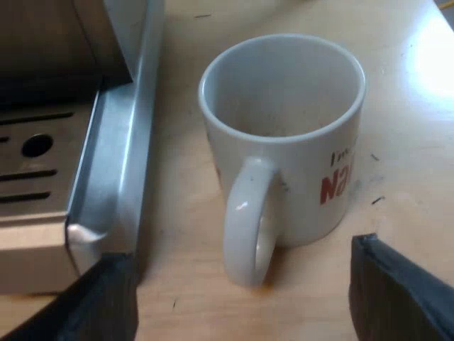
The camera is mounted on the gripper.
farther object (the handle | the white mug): white mug
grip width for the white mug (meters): 0.071
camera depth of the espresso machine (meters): 0.290
